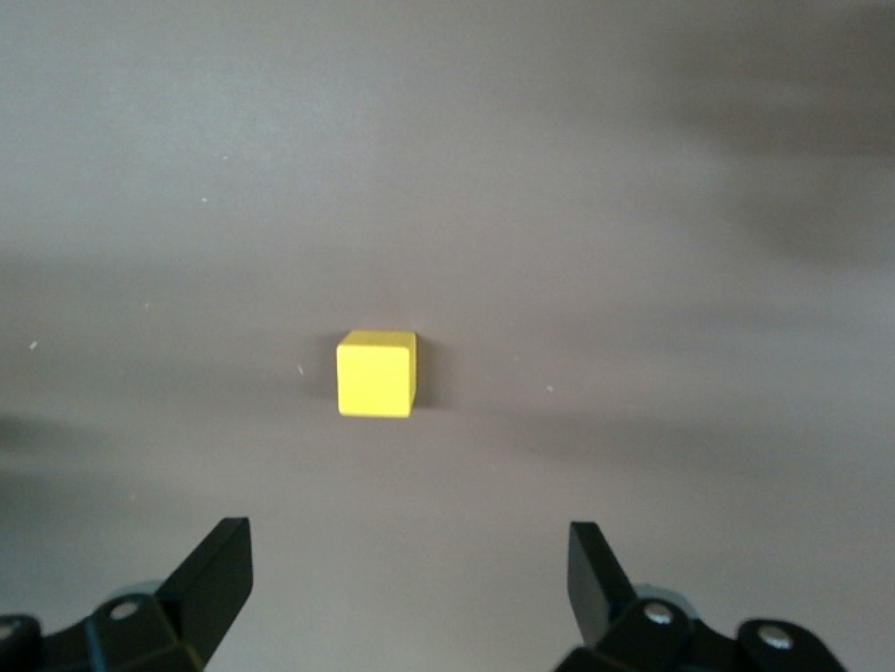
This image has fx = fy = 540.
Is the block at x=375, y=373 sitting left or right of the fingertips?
left
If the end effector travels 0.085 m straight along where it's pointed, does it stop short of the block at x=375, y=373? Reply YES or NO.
YES
